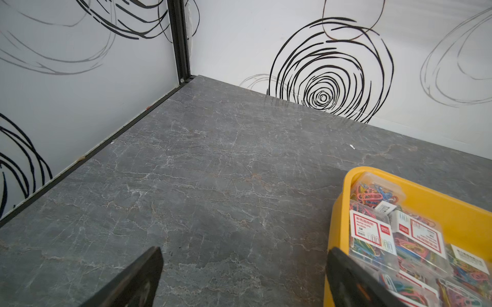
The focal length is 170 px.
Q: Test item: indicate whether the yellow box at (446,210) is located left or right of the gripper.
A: Pretty sure it's right.
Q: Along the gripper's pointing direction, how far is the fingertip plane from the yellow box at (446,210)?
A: Approx. 11.1 centimetres.
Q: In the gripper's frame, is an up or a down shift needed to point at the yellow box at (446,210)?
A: Move down.
